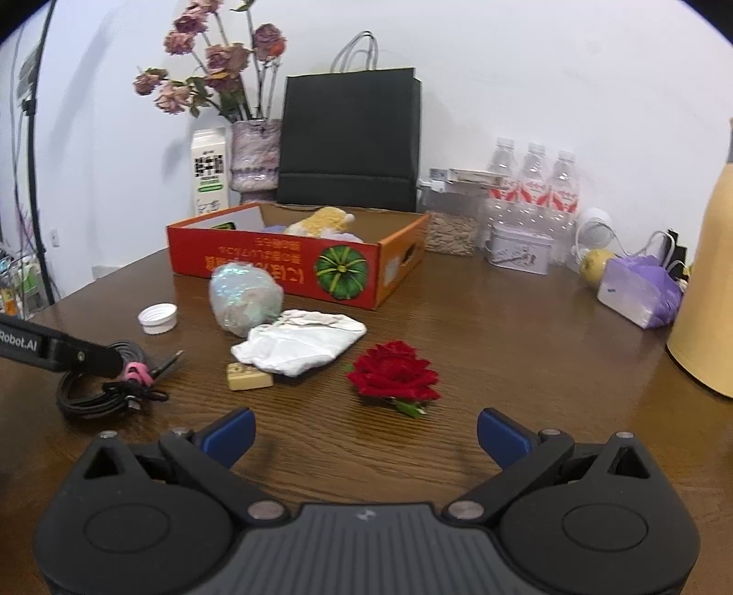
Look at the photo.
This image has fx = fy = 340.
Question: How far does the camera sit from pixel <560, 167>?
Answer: The depth is 50.7 cm.

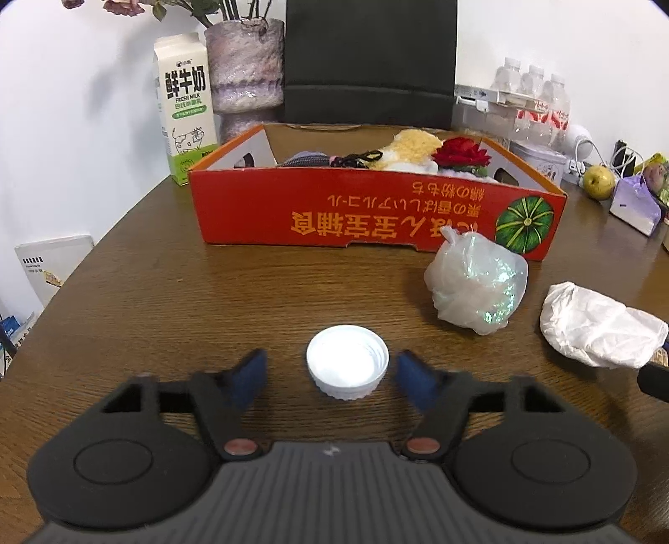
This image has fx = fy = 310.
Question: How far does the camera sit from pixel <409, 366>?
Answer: The depth is 12.6 cm.

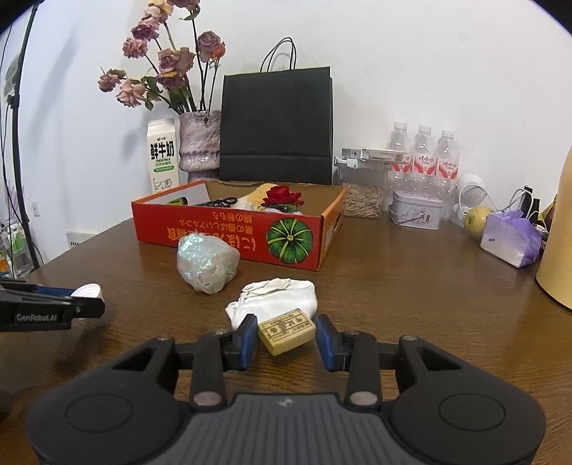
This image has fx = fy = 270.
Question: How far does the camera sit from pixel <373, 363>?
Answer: The depth is 7.3 cm.

